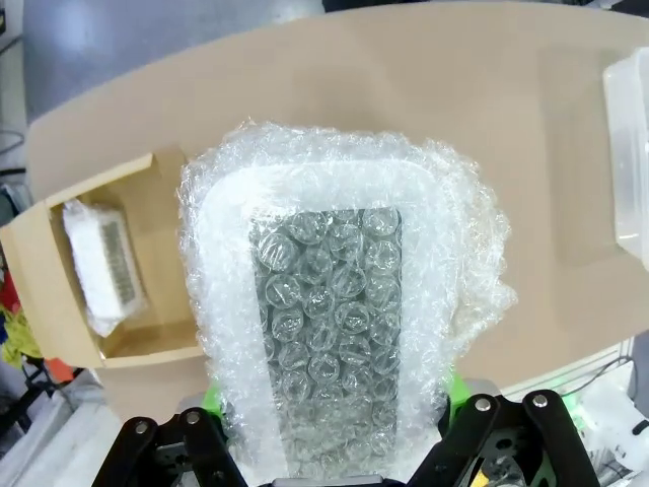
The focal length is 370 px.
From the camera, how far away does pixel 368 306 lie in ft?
0.322

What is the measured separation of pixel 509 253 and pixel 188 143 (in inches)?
18.31

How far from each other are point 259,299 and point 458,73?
44.7cm

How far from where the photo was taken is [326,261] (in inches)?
3.68

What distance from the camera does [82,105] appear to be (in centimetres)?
42.4

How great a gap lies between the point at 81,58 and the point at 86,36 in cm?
10.8

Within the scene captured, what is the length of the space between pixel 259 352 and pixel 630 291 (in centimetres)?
69.6

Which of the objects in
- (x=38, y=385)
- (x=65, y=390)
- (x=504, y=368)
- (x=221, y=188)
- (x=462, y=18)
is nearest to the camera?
(x=221, y=188)

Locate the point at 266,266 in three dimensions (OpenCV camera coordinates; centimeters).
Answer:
(-1.6, 0.4, 9.4)

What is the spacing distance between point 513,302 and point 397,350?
479 mm

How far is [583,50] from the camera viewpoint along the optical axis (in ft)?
1.320

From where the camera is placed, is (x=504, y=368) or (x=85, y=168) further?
(x=504, y=368)

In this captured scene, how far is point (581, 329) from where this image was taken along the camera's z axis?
519 millimetres

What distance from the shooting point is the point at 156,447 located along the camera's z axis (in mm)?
92

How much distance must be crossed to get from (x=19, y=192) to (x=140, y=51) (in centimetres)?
83.8

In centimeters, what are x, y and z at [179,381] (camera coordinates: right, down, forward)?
(-23.7, 21.1, 53.1)

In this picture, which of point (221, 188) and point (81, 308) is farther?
point (81, 308)

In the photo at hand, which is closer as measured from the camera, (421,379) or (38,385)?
(421,379)

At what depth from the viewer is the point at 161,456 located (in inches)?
3.65

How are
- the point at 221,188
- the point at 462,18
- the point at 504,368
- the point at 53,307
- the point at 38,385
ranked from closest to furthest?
the point at 221,188 < the point at 462,18 < the point at 53,307 < the point at 504,368 < the point at 38,385

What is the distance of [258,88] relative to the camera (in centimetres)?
42.7

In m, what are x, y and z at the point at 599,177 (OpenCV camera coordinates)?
(0.420, -0.112, 0.454)

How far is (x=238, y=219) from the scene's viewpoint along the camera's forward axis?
3.55 inches
